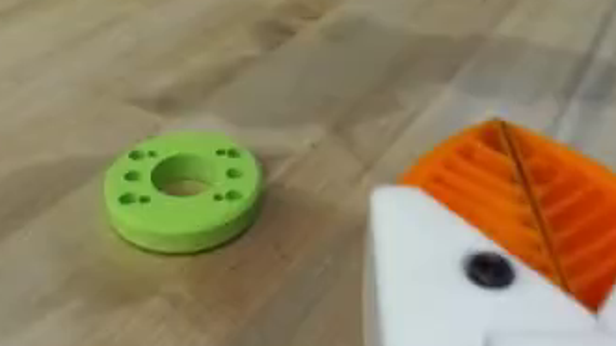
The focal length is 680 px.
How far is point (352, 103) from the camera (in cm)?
49.9
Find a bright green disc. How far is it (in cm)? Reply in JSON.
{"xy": [185, 179], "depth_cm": 40.9}
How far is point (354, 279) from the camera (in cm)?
36.0
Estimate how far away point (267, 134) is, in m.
0.46
